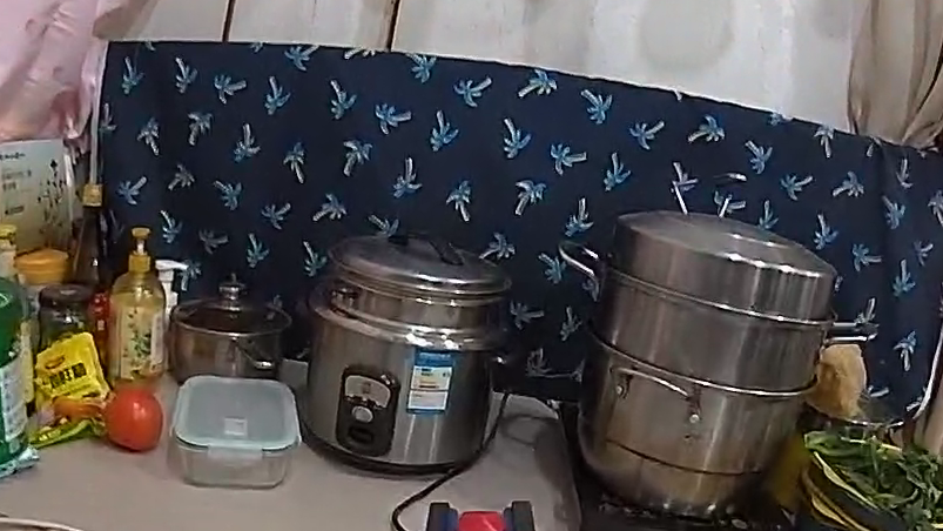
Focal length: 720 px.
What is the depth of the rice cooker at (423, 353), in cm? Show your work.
Physical size ≈ 23.2 cm
Endpoints: (311, 345), (502, 360)
Apparent size = √((502 - 311)² + (360 - 345)²) = 192 px
Depth = focal length · physical size / apparent size = 720 · 23.2 / 192 = 87.0 cm
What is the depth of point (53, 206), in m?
0.968
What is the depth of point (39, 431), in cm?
75.4
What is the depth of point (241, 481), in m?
0.769
